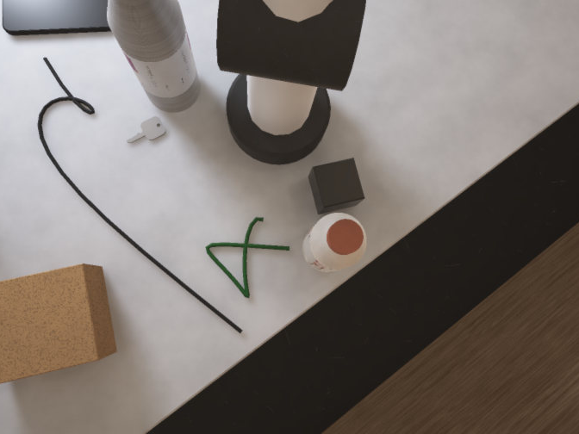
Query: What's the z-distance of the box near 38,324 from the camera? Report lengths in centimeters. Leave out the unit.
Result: 41.4
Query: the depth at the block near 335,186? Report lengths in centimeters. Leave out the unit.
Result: 46.8
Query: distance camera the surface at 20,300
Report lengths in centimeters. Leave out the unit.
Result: 41.6
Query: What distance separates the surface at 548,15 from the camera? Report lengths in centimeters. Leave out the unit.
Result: 56.7
